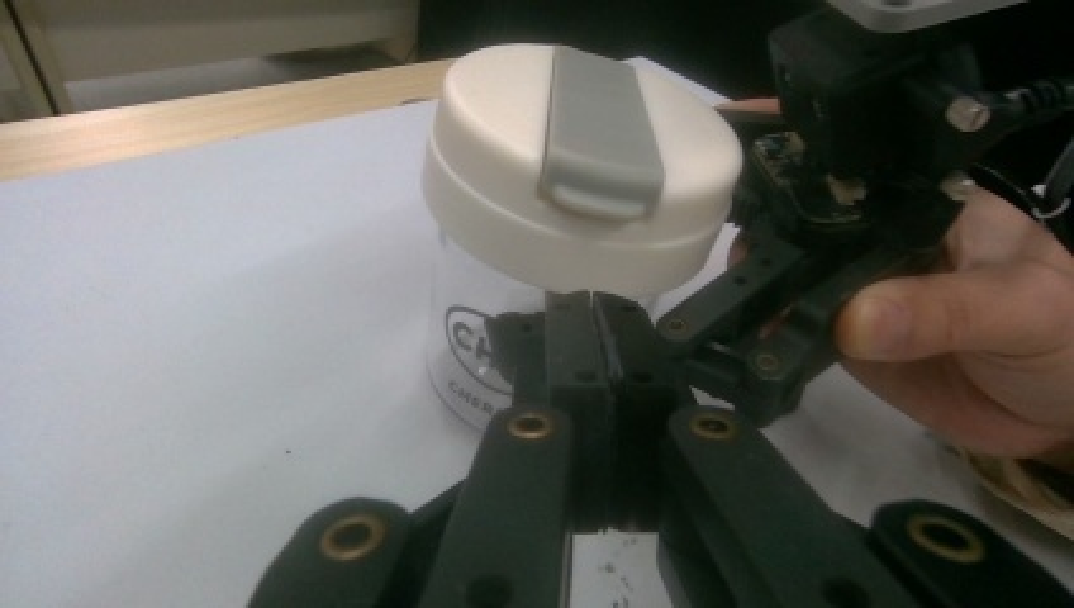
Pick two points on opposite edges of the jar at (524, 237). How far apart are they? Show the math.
True span: about 6.4 cm
Opposite edges: (430, 212), (687, 281)
Span in pixels = sqrt((687 - 430)^2 + (281 - 212)^2) = 266 px
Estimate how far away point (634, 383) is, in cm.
7.7
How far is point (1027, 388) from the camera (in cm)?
15.0
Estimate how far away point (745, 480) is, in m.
0.061
